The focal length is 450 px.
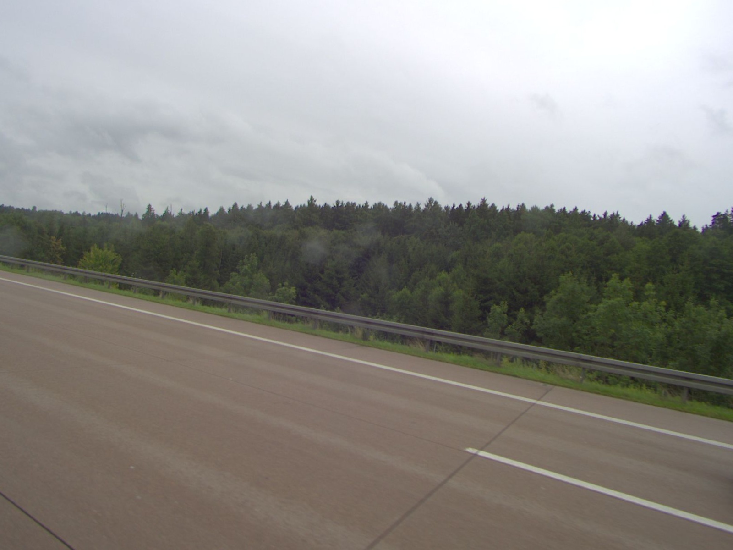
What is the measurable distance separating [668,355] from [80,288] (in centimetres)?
3705

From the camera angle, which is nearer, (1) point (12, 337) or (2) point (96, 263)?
(1) point (12, 337)

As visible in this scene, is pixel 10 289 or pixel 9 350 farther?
pixel 10 289

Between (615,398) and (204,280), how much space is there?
64026 millimetres

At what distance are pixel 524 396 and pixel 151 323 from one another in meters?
9.08

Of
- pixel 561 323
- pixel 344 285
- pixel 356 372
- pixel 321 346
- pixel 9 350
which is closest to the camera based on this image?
pixel 9 350

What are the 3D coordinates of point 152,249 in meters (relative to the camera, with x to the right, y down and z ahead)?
(-34.78, -4.00, 72.29)

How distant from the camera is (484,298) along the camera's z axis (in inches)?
1818

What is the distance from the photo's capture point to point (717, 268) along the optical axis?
81.4m

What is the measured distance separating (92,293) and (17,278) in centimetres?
595

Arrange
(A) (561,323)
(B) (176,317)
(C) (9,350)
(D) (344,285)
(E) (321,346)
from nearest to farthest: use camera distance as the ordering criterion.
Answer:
(C) (9,350) → (E) (321,346) → (B) (176,317) → (A) (561,323) → (D) (344,285)

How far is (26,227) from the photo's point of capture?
7619 centimetres

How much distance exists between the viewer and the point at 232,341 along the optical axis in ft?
33.7

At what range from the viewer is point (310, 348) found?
1106 centimetres

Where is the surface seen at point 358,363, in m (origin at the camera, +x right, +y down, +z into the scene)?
(-0.18, 1.84, 9.70)

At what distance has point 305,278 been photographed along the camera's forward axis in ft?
188

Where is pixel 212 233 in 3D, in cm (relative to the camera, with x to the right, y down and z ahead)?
(-2597, -678, 7548)

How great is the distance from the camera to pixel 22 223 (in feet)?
248

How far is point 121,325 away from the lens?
10300 millimetres

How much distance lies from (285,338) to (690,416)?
365 inches

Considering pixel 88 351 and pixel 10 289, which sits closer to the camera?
pixel 88 351

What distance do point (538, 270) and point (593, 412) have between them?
36.7 metres

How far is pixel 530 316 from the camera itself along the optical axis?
1598 inches
